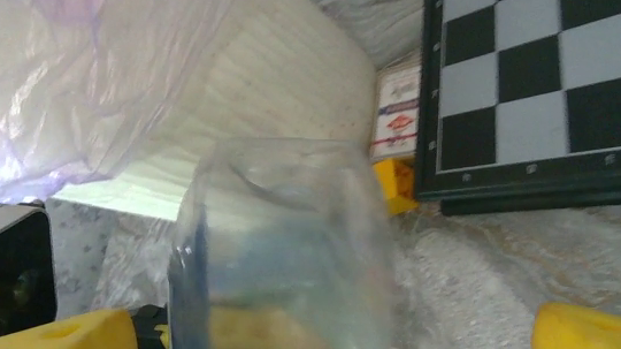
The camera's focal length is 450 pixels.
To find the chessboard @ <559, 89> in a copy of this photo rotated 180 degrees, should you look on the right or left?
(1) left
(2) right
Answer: (1)
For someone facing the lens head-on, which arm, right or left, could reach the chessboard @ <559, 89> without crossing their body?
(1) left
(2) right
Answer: (1)
